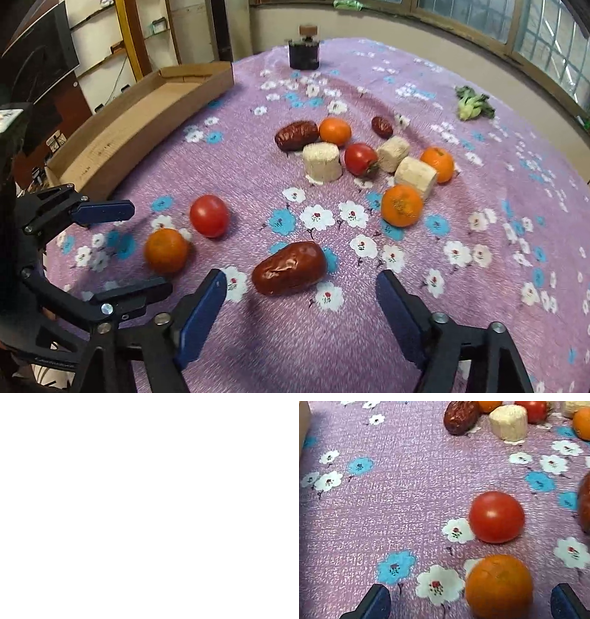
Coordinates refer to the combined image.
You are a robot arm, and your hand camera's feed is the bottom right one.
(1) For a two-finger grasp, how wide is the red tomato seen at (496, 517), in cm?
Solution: Probably around 3.1 cm.
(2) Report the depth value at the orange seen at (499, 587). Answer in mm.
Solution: Roughly 109 mm.
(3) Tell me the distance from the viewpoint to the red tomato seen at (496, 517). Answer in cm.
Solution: The camera is 13.4 cm from the red tomato seen at (496, 517).
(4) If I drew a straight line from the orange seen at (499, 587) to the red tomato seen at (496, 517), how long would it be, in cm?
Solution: The distance is about 4.0 cm.
